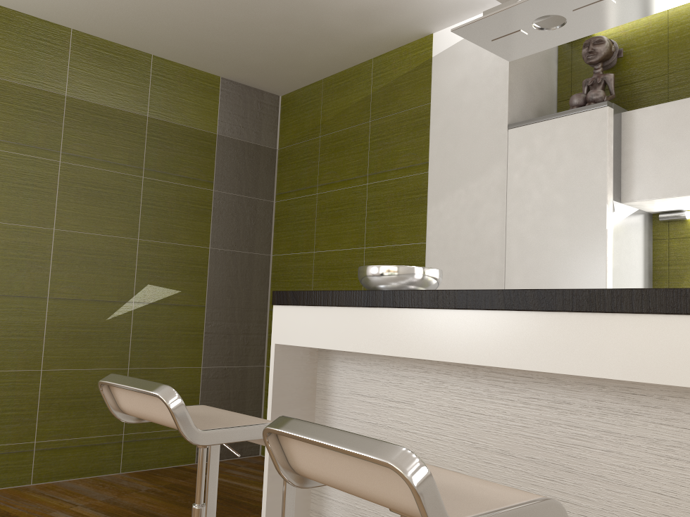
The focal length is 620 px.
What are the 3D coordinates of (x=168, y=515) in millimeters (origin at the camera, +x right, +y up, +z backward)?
(-902, -1314, -3188)

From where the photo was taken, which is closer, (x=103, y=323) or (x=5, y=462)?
(x=5, y=462)

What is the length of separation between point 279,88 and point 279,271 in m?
1.38

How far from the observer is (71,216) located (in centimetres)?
382

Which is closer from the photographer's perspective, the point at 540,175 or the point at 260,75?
the point at 540,175

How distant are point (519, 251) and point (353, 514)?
1563 mm

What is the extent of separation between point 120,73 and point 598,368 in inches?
144

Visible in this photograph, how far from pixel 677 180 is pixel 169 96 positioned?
3.17m

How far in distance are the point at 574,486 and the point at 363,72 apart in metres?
3.18

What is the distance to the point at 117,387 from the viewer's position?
1767 millimetres

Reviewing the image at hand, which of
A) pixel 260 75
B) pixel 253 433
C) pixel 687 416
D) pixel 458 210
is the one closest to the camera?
pixel 687 416

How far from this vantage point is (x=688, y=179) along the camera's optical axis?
2.67m

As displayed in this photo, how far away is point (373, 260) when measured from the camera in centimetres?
391

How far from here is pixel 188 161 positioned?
4.35 metres

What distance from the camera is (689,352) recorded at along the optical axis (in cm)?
123

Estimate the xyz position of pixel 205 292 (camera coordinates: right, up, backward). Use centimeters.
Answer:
(-98, -24, -439)

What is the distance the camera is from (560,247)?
9.68 ft

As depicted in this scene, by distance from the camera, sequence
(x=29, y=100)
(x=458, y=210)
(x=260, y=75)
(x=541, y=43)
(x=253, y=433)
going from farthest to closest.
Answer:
(x=260, y=75)
(x=29, y=100)
(x=458, y=210)
(x=541, y=43)
(x=253, y=433)

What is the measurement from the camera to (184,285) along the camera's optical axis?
4.29 meters

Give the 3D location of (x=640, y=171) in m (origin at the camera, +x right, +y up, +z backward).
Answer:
(1.34, 0.40, -2.83)

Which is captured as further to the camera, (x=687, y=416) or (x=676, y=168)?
(x=676, y=168)

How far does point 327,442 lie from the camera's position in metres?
1.02

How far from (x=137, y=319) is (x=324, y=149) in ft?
5.62
